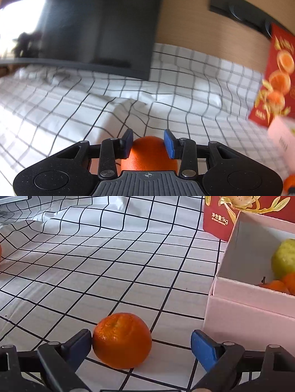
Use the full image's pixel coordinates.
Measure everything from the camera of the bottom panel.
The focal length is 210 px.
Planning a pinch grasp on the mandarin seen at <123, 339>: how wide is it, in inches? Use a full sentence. The true width of the mandarin seen at <123, 339> is 1.5 in.
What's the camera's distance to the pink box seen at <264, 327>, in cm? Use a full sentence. Looking through the camera, the pink box seen at <264, 327> is about 13.3 cm away.
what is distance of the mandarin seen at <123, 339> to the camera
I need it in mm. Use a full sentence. From the lens, the mandarin seen at <123, 339> is about 121 mm away.
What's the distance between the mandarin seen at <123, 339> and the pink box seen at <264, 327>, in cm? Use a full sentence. A string stretched from the mandarin seen at <123, 339> to the pink box seen at <264, 327> would measure 10.4 cm.
